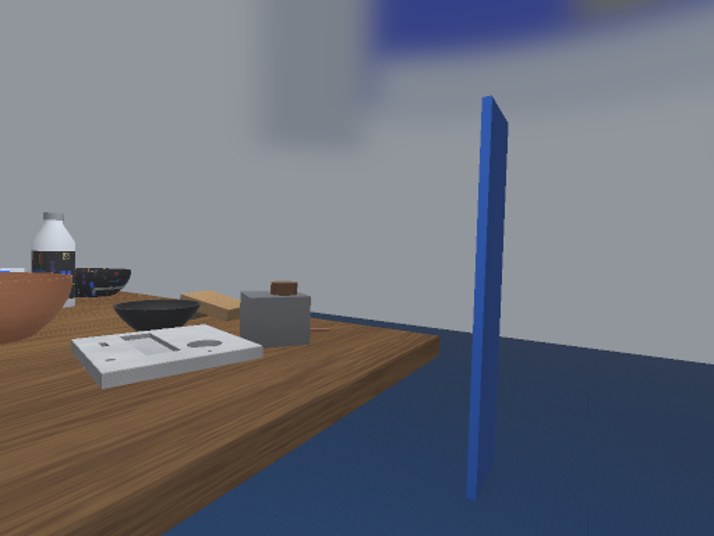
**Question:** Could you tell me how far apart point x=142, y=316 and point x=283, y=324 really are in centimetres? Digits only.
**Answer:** 18

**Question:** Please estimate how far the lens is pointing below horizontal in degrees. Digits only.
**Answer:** 2

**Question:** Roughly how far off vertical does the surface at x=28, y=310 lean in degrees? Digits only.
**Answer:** 25

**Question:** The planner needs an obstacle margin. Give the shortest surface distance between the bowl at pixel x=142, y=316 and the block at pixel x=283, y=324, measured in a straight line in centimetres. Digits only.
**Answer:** 7

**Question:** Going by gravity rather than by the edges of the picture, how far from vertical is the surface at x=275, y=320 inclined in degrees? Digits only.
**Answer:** 0

